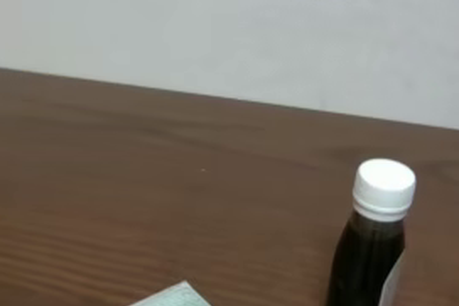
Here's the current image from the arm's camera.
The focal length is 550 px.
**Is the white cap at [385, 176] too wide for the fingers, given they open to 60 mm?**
No

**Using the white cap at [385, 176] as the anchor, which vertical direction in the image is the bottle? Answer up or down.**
Down

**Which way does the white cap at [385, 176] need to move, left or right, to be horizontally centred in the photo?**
Left

